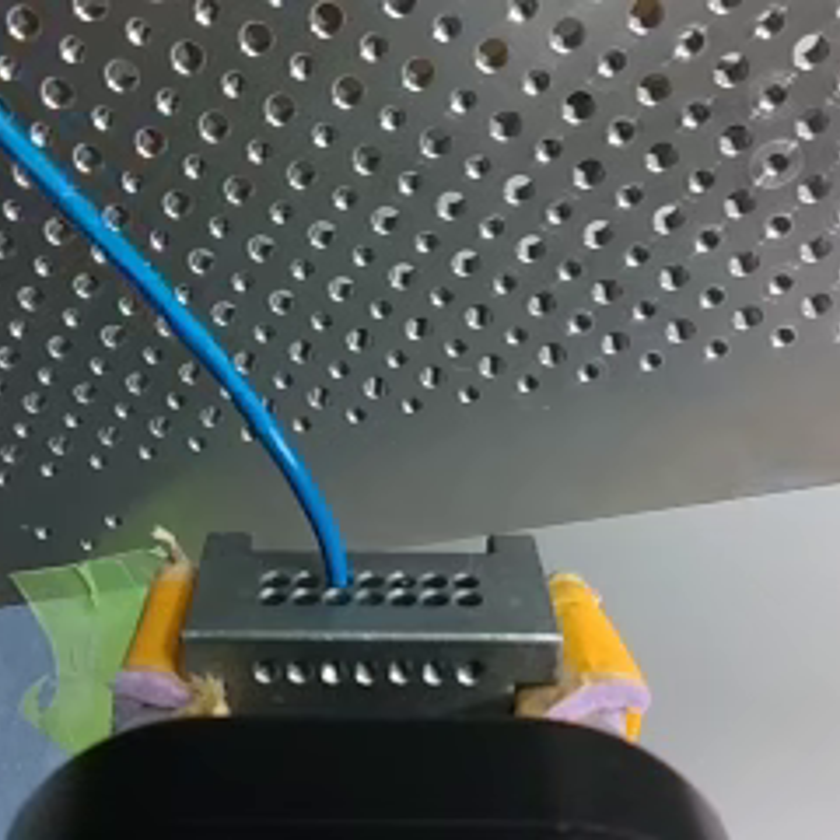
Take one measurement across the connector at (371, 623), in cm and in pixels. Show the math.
Real size ≈ 4.1 cm
Edges: (187, 622), (558, 626)
Apparent size = sqrt((558 - 187)^2 + (626 - 622)^2) = 371 px
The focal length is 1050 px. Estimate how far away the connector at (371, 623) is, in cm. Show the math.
Distance = focal length * real size / apparent size = 1050 * 4.1 / 371 = 11.6 cm
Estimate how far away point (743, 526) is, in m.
0.410
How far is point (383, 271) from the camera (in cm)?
32.9
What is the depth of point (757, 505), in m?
0.402
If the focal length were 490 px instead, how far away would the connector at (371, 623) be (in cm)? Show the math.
Distance = focal length * real size / apparent size = 490 * 4.1 / 371 = 5.4 cm
